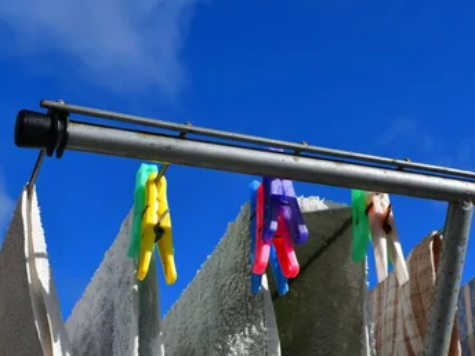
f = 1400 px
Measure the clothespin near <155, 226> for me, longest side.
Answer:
3.0 inches
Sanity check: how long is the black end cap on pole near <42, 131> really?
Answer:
1.2 inches
